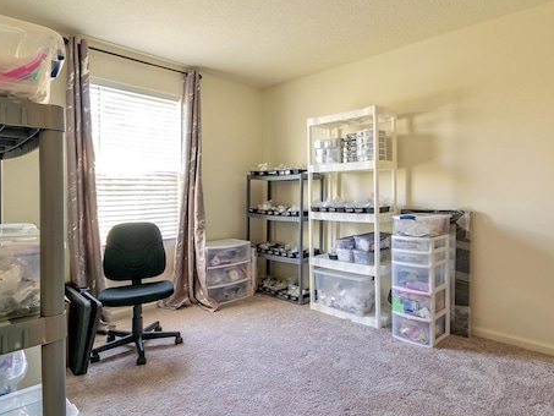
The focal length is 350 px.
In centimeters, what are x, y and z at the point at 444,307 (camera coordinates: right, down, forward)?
(132, 78, 269)

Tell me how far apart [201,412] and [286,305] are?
1767mm

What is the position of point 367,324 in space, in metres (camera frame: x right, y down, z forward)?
(0.78, 1.00, 2.98)

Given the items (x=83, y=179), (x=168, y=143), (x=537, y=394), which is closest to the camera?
(x=537, y=394)

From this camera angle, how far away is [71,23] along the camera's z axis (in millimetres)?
2753

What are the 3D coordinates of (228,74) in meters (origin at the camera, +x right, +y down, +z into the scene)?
(-0.53, -1.49, 3.90)

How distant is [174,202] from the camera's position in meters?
3.78

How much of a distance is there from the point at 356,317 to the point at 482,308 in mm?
1013

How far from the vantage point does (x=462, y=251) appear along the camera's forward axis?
9.01 ft

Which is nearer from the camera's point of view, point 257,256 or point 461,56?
point 461,56

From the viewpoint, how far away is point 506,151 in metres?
2.52

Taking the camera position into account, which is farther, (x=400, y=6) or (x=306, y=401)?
(x=400, y=6)

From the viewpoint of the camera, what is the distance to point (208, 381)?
221 cm

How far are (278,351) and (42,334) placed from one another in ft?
6.50

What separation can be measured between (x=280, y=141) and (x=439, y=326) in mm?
2654

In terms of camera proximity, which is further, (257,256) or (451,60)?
(257,256)

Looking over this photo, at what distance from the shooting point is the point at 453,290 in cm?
279

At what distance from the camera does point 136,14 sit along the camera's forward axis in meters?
2.58

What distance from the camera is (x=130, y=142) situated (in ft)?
11.3

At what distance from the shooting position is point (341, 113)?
131 inches

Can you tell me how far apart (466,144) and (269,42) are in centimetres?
188

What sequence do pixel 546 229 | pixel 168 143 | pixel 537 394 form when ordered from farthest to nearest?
pixel 168 143 > pixel 546 229 > pixel 537 394

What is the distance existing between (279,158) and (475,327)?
2705 millimetres
